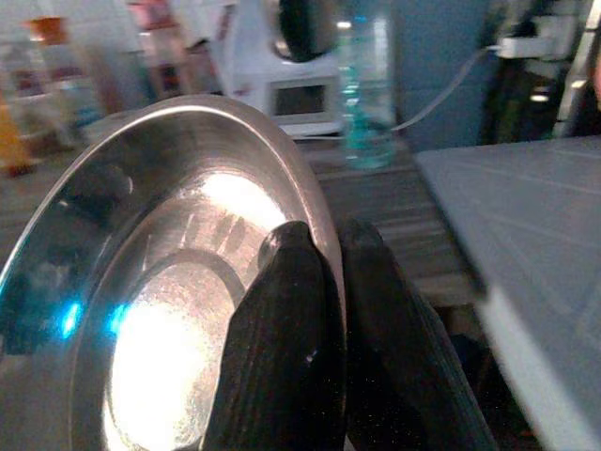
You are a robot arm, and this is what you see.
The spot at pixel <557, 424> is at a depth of 7.8 in.
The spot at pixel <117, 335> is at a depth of 6.5 in.
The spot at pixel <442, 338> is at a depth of 2.4 in.
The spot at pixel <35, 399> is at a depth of 6.0 in.
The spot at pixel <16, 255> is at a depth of 6.2 in.
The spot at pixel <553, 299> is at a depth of 9.7 in.
